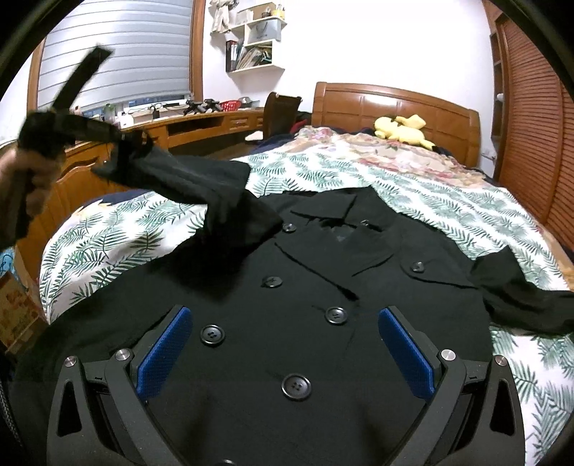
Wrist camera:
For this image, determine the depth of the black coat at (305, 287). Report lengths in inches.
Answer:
11.0
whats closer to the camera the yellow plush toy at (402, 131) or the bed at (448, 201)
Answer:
bed
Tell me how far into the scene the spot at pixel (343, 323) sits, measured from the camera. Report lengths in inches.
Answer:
9.0
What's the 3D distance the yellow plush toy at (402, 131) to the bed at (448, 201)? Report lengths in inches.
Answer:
38.6
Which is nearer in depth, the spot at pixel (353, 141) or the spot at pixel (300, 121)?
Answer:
spot at pixel (353, 141)
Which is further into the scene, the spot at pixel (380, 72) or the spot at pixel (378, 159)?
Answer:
spot at pixel (380, 72)
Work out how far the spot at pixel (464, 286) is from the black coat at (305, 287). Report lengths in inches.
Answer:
9.7
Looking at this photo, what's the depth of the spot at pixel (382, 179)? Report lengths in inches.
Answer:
28.4
